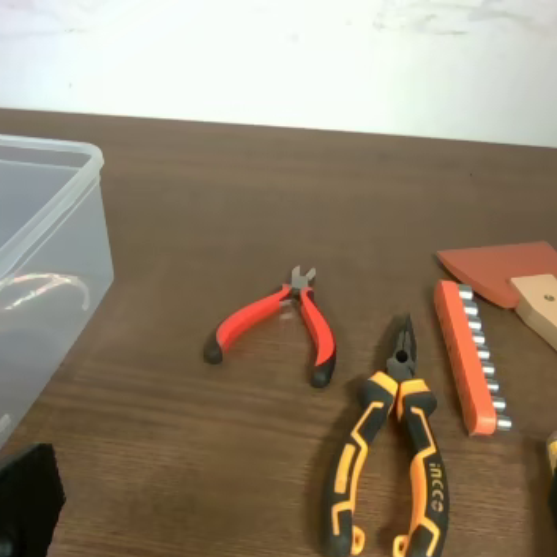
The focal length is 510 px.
Starting at the tools in the picture, would you move down or up to reach the orange bit holder at pixel <475, 360>? Up
Is the orange bit holder at pixel <475, 360> wider than what fits between fingers that open to 2.3 in? Yes or no? No
Looking at this image, is the orange bit holder at pixel <475, 360> placed to the right or the left of the tools? Right
